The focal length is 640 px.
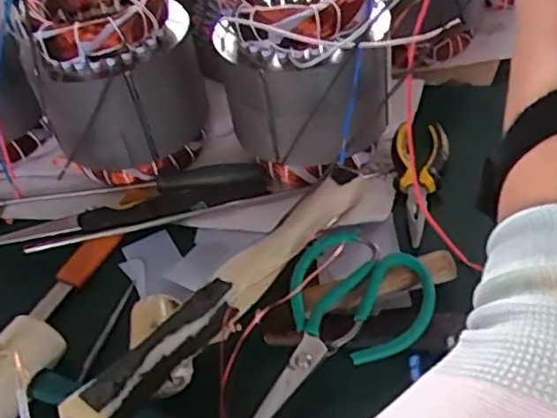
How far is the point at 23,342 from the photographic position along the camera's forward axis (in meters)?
0.472

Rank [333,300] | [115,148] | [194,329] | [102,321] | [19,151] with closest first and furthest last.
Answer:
[194,329]
[333,300]
[102,321]
[115,148]
[19,151]

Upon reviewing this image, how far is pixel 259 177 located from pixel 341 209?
0.331ft

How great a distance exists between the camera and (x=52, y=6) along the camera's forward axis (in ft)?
1.949

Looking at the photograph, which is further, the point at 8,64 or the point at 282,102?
the point at 8,64

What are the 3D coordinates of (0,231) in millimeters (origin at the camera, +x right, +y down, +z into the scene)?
(-262, 21, 610)

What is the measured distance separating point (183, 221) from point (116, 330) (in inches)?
4.85

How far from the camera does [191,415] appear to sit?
454 millimetres

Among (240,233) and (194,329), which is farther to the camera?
(240,233)

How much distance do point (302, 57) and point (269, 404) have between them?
0.886 ft

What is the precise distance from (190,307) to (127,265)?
144 millimetres

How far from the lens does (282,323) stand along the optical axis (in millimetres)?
499

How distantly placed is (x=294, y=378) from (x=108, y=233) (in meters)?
0.242

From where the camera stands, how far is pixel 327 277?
0.527 m

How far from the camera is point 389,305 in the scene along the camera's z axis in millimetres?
503

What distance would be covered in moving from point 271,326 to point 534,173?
1.053 ft

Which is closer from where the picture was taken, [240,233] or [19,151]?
[240,233]

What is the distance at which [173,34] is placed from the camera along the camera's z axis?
0.584 m

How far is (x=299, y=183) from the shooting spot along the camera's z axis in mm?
610

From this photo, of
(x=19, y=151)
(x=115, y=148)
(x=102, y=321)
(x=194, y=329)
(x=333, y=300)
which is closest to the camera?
(x=194, y=329)

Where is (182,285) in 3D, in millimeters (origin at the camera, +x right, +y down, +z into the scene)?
(-82, 65, 547)

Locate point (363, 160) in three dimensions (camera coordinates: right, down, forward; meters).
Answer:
(0.083, -0.047, 0.624)

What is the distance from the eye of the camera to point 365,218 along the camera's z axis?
1.922ft
